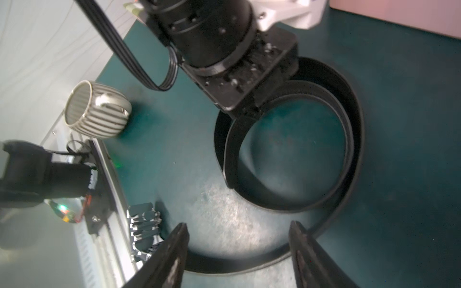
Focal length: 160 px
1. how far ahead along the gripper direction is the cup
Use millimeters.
226 millimetres
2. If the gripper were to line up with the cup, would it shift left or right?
left
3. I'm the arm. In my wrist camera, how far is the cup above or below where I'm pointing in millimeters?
10 millimetres up
